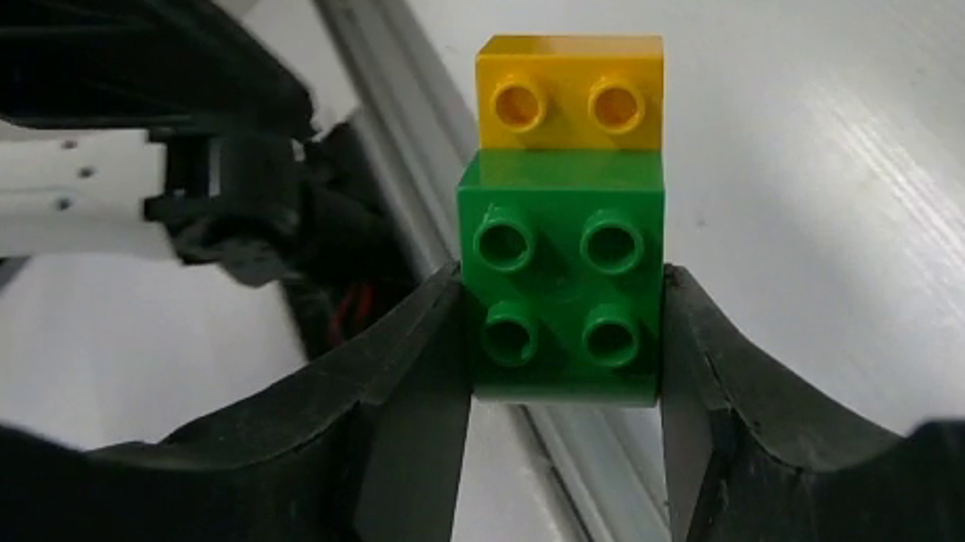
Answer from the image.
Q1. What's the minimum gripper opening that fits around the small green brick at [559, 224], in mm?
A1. roughly 30 mm

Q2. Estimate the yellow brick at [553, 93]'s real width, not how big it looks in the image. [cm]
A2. roughly 2.0 cm

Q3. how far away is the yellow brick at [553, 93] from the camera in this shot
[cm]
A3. roughly 13.6 cm

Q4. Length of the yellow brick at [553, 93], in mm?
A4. roughly 31 mm

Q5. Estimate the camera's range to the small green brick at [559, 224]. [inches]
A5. roughly 4.9 in

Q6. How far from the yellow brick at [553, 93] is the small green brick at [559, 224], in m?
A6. roughly 0.024 m

